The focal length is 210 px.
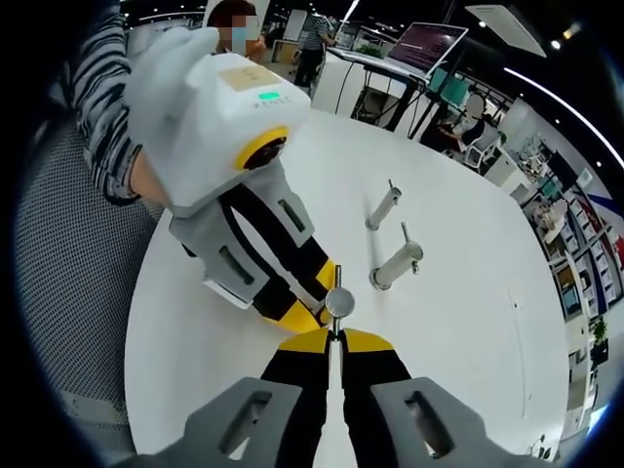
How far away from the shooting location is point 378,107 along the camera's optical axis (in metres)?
2.092

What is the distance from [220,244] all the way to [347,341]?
85 mm

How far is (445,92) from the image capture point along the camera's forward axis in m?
1.127

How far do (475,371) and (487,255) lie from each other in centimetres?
23.0

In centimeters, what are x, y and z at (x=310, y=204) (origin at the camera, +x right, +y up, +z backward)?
(-1.7, 4.2, -24.9)

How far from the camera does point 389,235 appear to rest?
25.8cm

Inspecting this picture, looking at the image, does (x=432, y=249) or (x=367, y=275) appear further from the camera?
(x=432, y=249)

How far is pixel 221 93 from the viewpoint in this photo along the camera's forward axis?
52 millimetres

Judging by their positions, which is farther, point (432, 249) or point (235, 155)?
point (432, 249)

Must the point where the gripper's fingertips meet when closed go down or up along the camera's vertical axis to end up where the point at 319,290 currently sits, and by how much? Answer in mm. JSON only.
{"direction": "up", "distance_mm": 24}

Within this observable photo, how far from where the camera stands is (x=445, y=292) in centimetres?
23.1

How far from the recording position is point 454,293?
23.5 cm

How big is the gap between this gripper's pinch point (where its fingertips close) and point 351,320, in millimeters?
62

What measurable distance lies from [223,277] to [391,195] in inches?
7.02

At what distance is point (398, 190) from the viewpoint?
21.0 centimetres

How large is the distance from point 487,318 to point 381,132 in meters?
0.469

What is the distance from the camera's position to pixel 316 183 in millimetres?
274

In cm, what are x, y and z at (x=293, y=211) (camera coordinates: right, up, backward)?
(-2.1, 1.9, -14.1)

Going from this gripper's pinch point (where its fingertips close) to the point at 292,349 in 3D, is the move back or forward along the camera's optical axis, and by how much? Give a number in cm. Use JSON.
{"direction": "back", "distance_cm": 4.2}

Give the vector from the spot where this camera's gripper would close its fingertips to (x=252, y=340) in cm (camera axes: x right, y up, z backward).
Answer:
(-6.4, -2.2, -2.3)

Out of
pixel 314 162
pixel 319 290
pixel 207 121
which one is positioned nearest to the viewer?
pixel 207 121

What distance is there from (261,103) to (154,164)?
0.171ft

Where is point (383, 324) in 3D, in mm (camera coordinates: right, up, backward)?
(58, -85, -188)

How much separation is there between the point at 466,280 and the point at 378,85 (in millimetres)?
1900

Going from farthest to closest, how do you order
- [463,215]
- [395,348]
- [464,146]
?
1. [464,146]
2. [463,215]
3. [395,348]

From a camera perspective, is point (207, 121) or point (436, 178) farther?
point (436, 178)

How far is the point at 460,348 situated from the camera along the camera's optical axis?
18.9 centimetres
